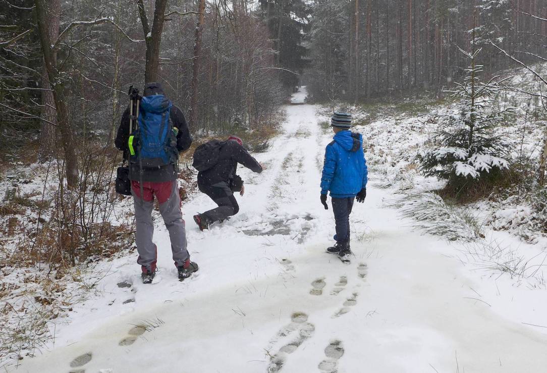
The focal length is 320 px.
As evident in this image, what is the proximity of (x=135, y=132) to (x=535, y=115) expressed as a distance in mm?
10903

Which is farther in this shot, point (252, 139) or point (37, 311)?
point (252, 139)

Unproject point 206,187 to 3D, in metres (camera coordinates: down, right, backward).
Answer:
(0.02, -1.15, -5.53)

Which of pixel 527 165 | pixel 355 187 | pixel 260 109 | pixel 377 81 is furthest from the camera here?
pixel 377 81

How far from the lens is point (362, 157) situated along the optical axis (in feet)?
13.4

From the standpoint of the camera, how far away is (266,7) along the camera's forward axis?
37.8 meters

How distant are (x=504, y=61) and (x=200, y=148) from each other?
4000cm

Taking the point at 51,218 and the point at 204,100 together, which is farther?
the point at 204,100

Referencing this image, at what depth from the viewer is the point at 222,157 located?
546cm

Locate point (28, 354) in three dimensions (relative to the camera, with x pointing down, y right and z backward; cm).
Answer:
(132, -193, -253)

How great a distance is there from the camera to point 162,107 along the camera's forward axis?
11.1 ft

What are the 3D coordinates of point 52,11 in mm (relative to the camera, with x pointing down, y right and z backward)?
(-4407, -5569, -8094)

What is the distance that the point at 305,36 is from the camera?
40812mm

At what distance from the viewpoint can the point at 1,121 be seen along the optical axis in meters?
7.79

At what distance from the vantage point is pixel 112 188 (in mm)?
7973

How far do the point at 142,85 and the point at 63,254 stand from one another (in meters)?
15.4

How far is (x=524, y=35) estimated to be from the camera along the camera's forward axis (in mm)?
28438

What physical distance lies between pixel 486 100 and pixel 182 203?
20.7 feet

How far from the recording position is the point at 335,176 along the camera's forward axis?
13.2 feet

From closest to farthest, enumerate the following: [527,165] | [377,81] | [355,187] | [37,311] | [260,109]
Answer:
1. [37,311]
2. [355,187]
3. [527,165]
4. [260,109]
5. [377,81]

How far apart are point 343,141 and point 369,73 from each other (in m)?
38.3

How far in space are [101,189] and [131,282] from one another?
1860 millimetres

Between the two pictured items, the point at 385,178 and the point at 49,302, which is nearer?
the point at 49,302
